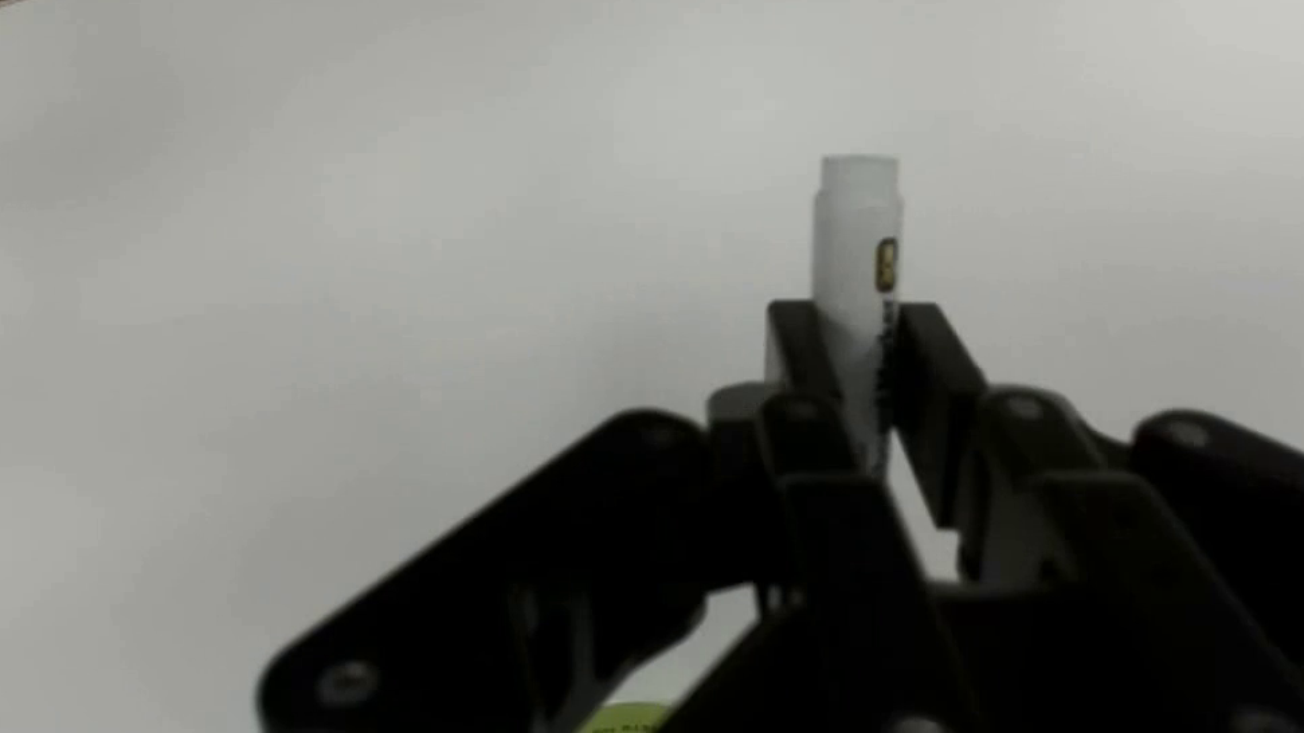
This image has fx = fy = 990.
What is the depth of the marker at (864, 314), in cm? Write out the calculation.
True size ≈ 1.2 cm
Opposite edges: (820, 313), (896, 316)
Apparent size = √((896 - 820)² + (316 - 313)²) = 76 px
Depth = focal length · true size / apparent size = 990 · 1.2 / 76 = 15.6 cm
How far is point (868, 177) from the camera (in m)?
0.159
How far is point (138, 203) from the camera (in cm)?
32.0
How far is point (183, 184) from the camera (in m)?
0.321
